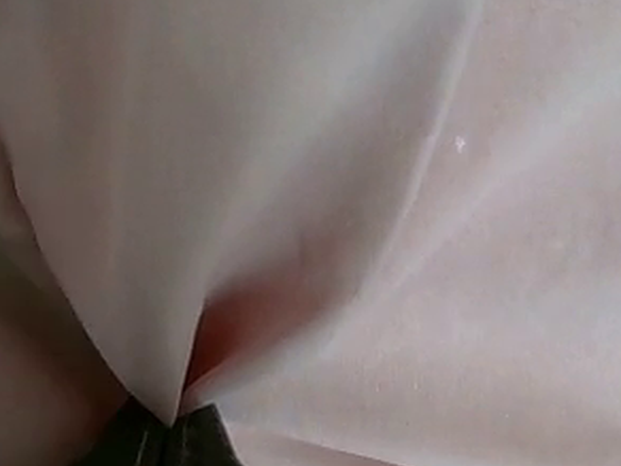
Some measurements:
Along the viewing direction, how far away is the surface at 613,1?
Around 123mm.

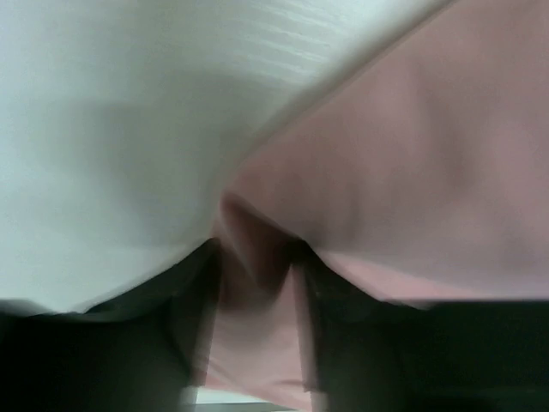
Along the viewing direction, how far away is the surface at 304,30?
Around 91mm.

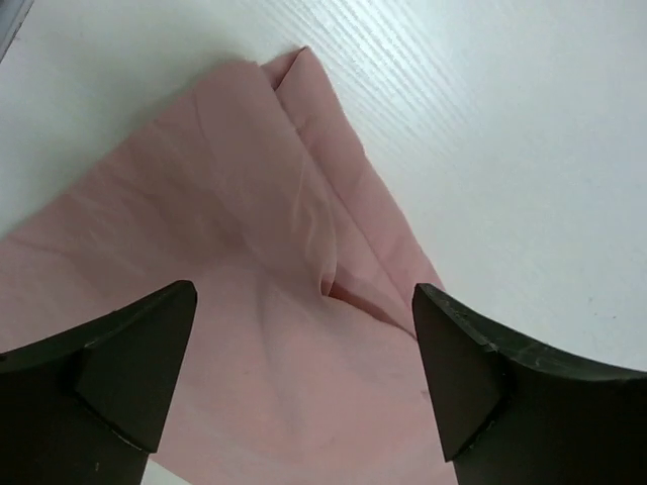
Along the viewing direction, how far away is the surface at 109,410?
Around 91mm.

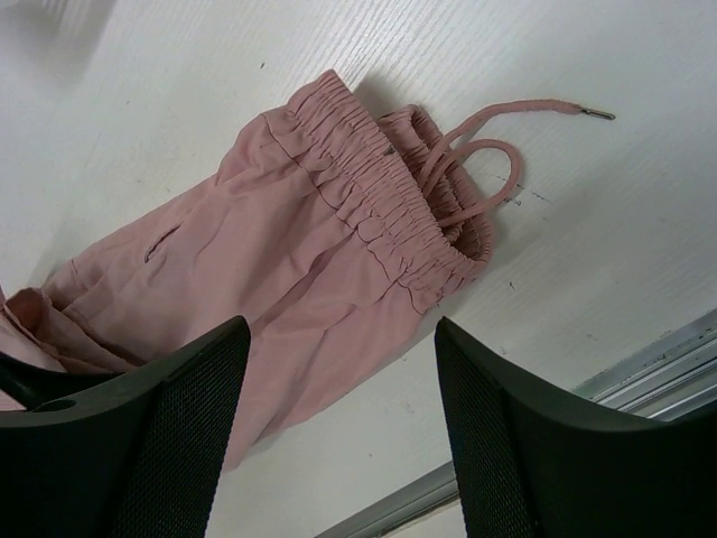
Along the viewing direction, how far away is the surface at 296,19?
Around 264mm.

